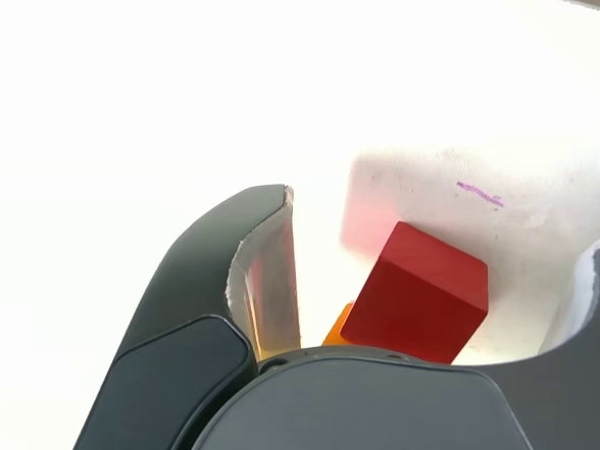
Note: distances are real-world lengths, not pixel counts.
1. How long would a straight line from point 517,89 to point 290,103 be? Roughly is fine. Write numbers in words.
nine centimetres
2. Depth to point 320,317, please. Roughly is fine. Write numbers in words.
twenty-one centimetres
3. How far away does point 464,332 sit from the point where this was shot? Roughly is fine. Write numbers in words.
fourteen centimetres
